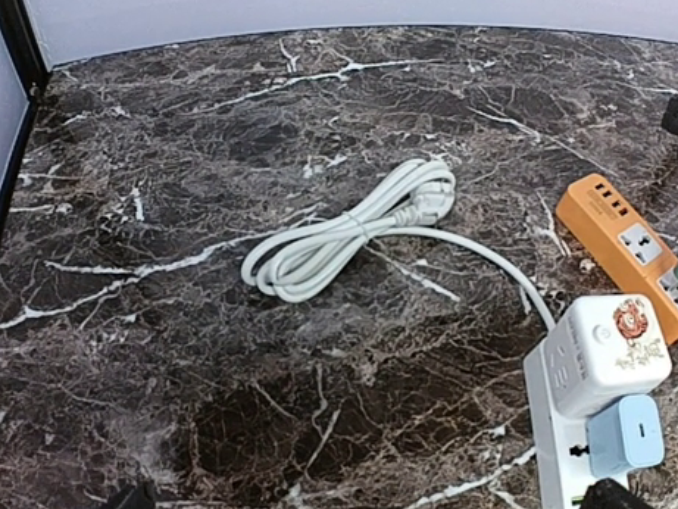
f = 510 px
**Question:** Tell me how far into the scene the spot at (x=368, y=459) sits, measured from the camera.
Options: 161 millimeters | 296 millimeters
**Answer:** 296 millimeters

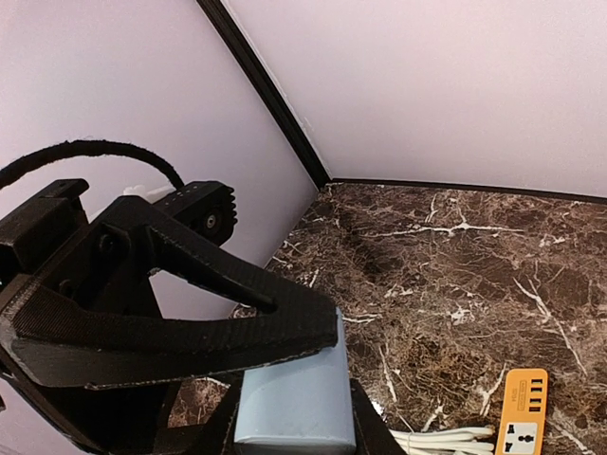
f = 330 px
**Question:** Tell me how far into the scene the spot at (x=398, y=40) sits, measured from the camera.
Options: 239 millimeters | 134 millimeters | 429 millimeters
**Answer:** 429 millimeters

